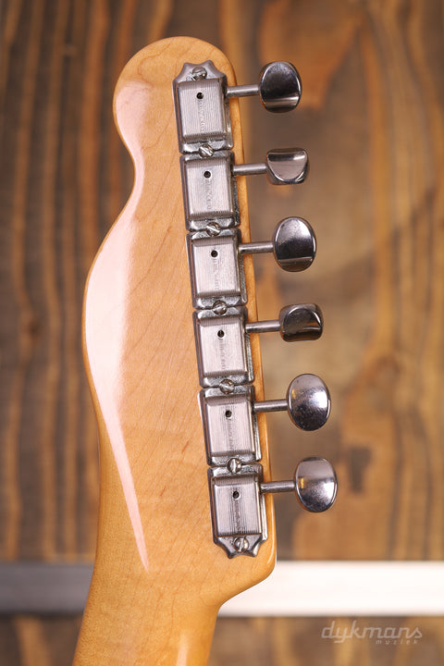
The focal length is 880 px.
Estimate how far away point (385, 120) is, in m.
0.395
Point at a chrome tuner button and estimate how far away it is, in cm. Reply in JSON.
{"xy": [288, 244], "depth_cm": 25.5}
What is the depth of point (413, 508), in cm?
38.2
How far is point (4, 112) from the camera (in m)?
0.400
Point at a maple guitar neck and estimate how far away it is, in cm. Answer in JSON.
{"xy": [190, 362], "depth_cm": 26.8}
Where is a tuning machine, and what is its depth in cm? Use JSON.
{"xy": [229, 263], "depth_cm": 26.0}
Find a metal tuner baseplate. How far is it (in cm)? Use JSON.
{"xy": [232, 301], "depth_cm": 26.2}
